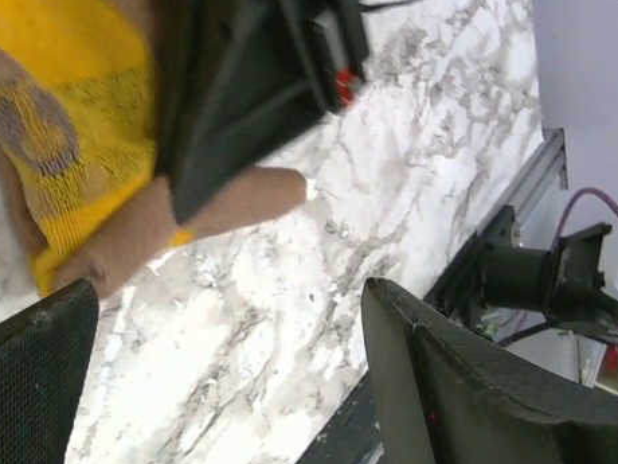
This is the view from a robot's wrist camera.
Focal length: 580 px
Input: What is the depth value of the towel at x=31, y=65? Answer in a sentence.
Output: The depth of the towel at x=31, y=65 is 0.200 m.
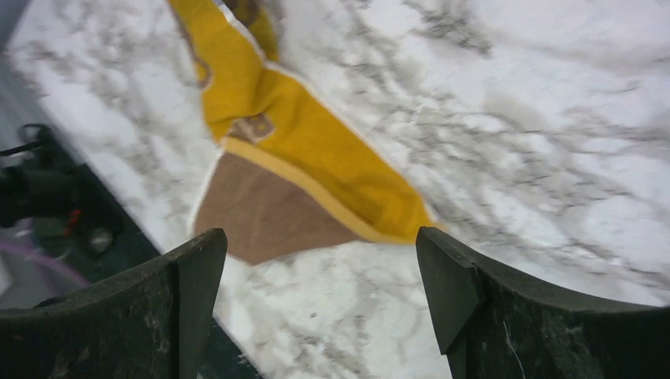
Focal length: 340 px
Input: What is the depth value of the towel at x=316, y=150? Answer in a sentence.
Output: The depth of the towel at x=316, y=150 is 0.334 m.
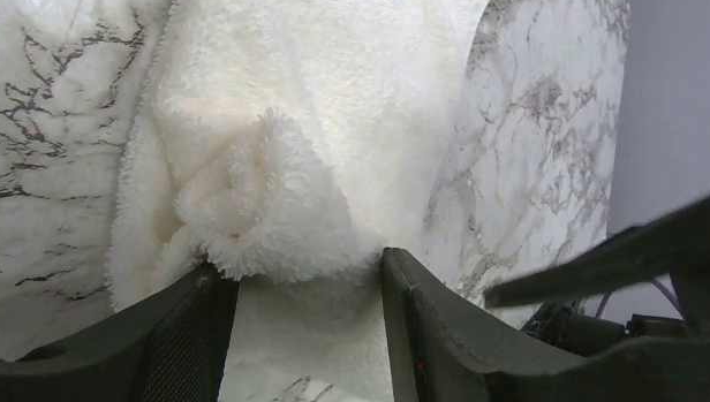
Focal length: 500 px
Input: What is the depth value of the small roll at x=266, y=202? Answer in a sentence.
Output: The depth of the small roll at x=266, y=202 is 0.124 m.
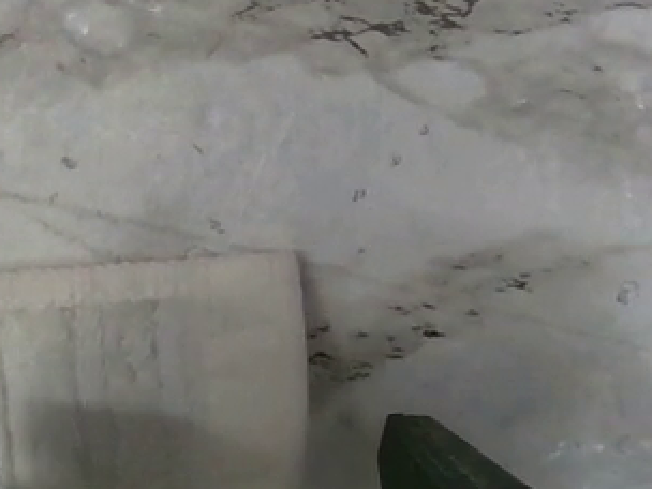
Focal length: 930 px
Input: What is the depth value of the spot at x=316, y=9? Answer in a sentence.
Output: The depth of the spot at x=316, y=9 is 0.146 m.
